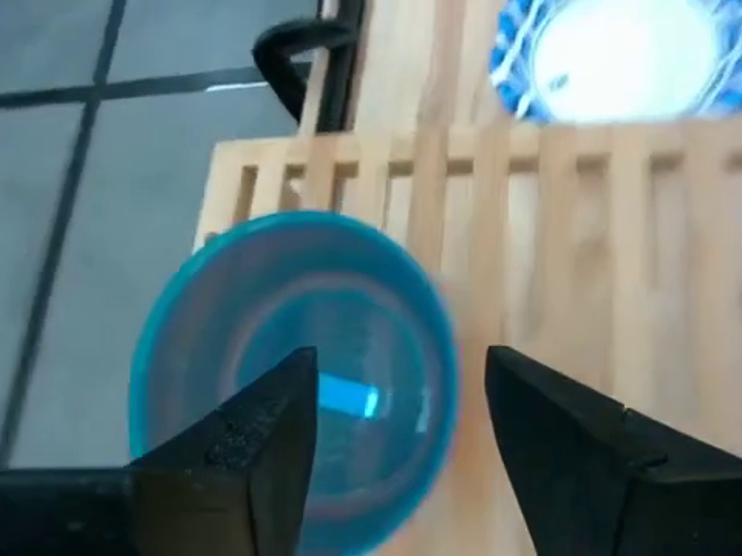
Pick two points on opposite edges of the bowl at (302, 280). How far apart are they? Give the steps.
Physical span: about 11.5 cm
Edges: (164, 291), (446, 452)
Span in the image = sqrt((446 - 164)^2 + (452 - 291)^2) = 325 px
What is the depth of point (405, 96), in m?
0.437
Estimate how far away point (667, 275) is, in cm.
20.2
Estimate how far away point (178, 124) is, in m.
1.726
